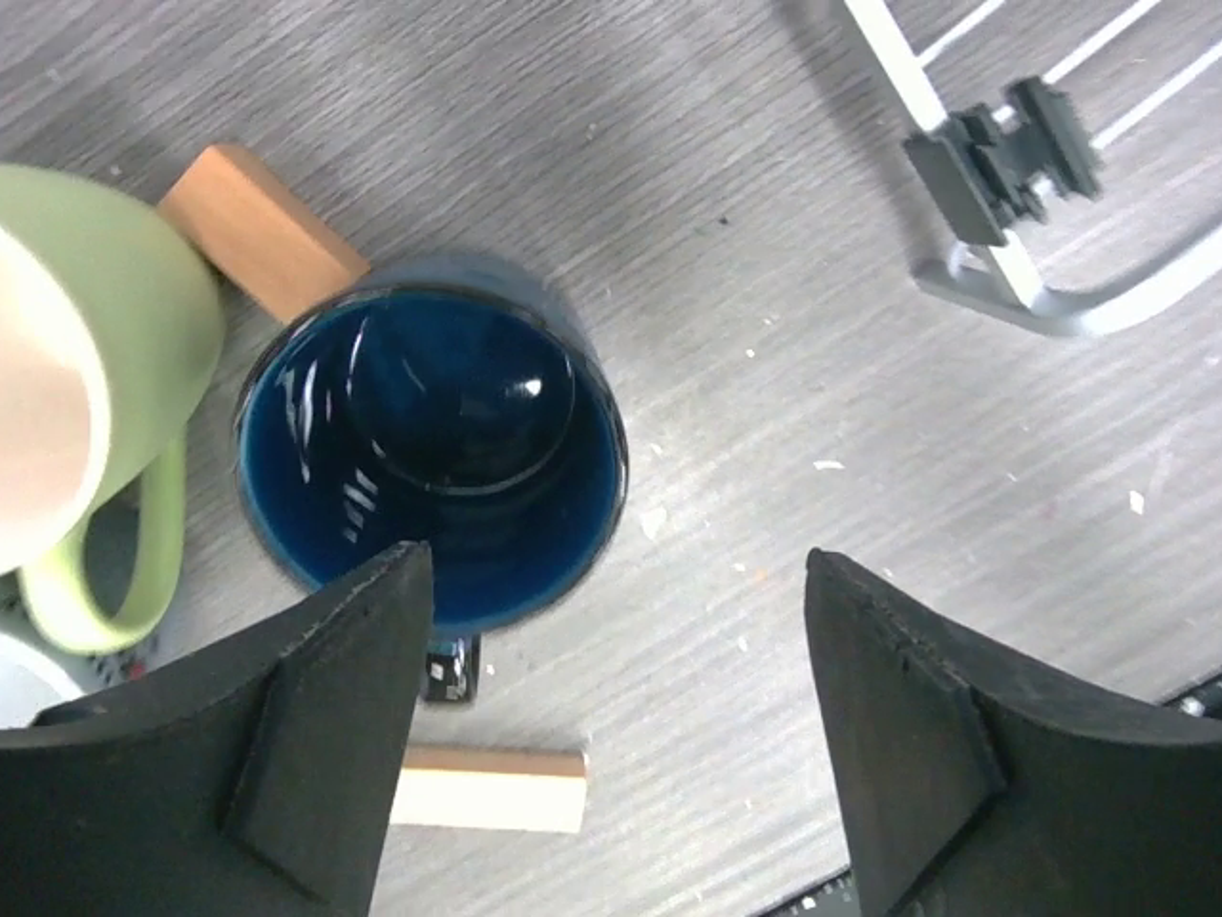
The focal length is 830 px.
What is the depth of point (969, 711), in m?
0.080
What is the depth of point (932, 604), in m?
0.317
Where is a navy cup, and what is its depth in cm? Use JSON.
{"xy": [432, 459], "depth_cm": 26.3}
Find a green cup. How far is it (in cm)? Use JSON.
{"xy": [126, 268], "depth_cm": 18.2}
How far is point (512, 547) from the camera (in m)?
0.232
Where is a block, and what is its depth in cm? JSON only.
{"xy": [264, 226], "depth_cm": 22.3}
